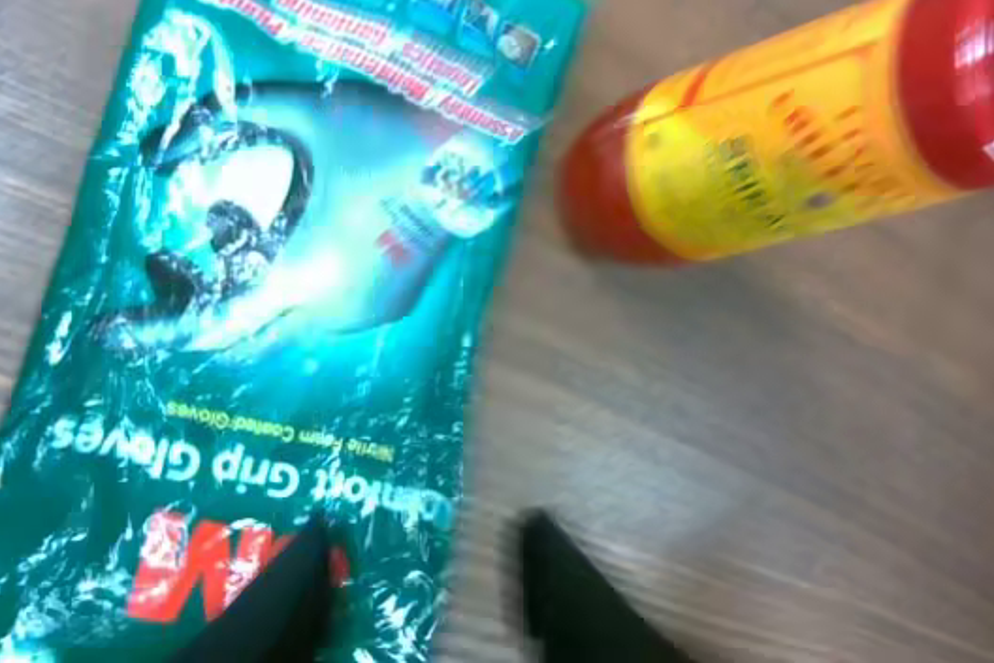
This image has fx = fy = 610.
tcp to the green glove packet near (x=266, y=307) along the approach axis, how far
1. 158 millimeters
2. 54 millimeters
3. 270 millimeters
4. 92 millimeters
4

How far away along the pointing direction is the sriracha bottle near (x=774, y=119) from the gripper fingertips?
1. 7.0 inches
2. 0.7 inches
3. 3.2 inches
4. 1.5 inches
3

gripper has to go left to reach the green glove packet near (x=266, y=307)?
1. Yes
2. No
1

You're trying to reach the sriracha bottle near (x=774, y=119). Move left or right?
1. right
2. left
1

